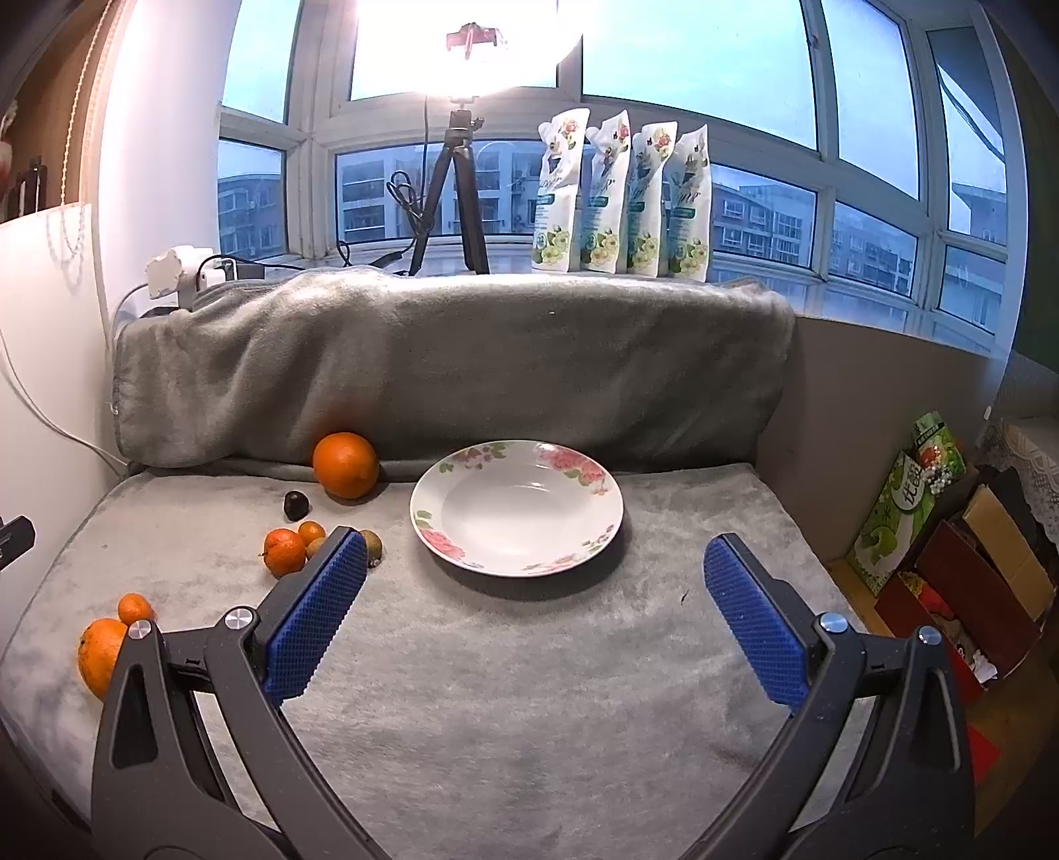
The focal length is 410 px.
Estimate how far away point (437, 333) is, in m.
0.348
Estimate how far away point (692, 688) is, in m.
0.200
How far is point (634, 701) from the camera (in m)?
0.198
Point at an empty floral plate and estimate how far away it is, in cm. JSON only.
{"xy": [517, 507], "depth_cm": 36.7}
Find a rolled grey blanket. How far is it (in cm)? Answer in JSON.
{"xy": [451, 358], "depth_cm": 35.9}
